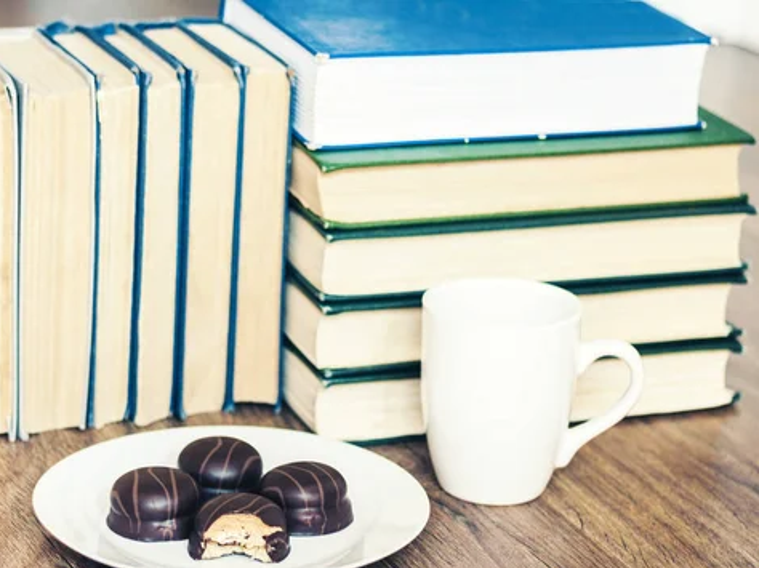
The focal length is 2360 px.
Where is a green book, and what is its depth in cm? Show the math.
Position in the image: (519, 176)
Edges: (292, 189), (737, 160)
Apparent size = sqrt((737 - 292)^2 + (189 - 160)^2) = 446 px
Real size ≈ 21.1 cm
Distance = focal length * real size / apparent size = 2360 * 21.1 / 446 = 111.7 cm
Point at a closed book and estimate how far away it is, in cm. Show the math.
Position in the image: (594, 391)
Edges: (287, 404), (722, 375)
Apparent size = sqrt((722 - 287)^2 + (404 - 375)^2) = 436 px
Real size ≈ 21.1 cm
Distance = focal length * real size / apparent size = 2360 * 21.1 / 436 = 114.2 cm
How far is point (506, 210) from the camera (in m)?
1.122
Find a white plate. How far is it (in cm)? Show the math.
Position in the image: (308, 559)
Edges: (32, 504), (426, 511)
Apparent size = sqrt((426 - 32)^2 + (511 - 504)^2) = 394 px
Real size ≈ 17.2 cm
Distance = focal length * real size / apparent size = 2360 * 17.2 / 394 = 103.0 cm
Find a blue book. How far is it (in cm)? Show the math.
Position in the image: (111, 218)
Edges: (95, 32), (117, 420)
Apparent size = sqrt((117 - 95)^2 + (420 - 32)^2) = 389 px
Real size ≈ 18.3 cm
Distance = focal length * real size / apparent size = 2360 * 18.3 / 389 = 111.0 cm
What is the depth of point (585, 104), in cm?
113.1
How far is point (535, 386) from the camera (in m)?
1.054
